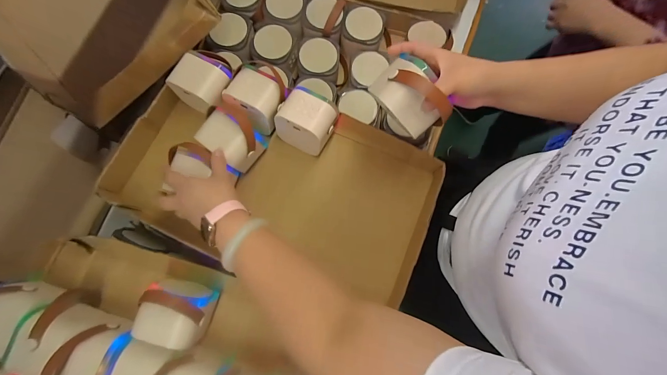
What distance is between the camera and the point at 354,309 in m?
0.296

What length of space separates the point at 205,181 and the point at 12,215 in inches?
23.02

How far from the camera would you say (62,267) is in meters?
0.460

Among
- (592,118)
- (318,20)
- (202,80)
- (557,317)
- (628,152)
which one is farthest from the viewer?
(318,20)

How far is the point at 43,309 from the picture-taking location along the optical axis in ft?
1.309

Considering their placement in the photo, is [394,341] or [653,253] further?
[394,341]

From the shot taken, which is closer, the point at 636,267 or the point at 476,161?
the point at 636,267

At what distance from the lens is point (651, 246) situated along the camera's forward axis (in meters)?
0.157

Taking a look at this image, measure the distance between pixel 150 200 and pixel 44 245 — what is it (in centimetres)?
38.7

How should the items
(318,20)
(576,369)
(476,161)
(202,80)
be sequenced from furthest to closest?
1. (476,161)
2. (318,20)
3. (202,80)
4. (576,369)

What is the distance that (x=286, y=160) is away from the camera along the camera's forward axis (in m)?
0.519

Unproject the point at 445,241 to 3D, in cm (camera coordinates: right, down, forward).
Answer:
(17.6, 8.5, 44.4)

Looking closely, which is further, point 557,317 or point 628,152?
point 628,152

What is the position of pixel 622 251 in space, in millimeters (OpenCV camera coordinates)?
(170, 38, 165)

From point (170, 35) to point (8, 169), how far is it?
55.5 centimetres

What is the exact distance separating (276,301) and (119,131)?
0.501 m

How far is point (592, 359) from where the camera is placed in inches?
5.84

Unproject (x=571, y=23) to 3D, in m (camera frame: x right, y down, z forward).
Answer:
(0.468, -0.321, 0.552)

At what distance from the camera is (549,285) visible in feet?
0.610

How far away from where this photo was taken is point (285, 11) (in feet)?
2.097

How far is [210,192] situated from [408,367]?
0.317 metres

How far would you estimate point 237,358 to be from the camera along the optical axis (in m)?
0.432

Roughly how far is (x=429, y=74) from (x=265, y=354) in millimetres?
478
